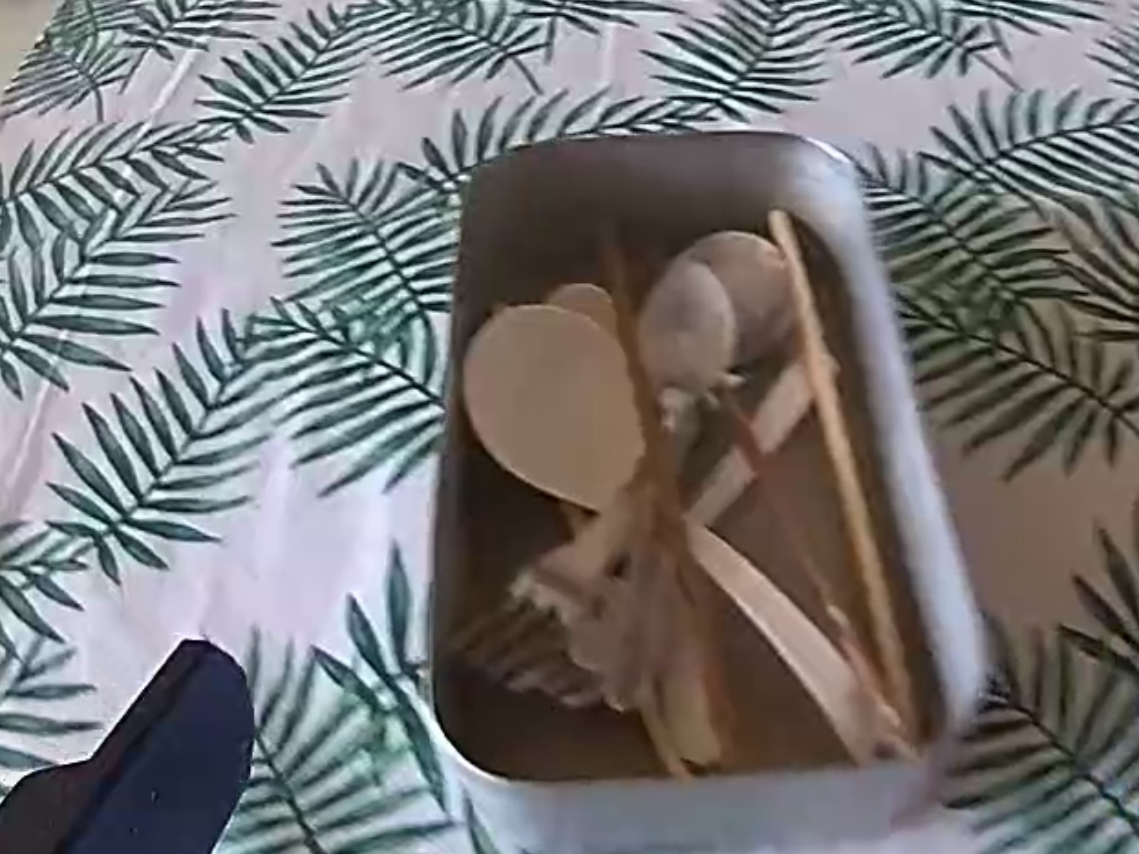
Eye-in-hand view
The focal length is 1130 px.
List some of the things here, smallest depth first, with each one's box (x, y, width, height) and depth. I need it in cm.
- wooden chopstick: [601, 229, 138, 530]; 30.6 cm
- wooden spoon: [463, 305, 181, 207]; 31.2 cm

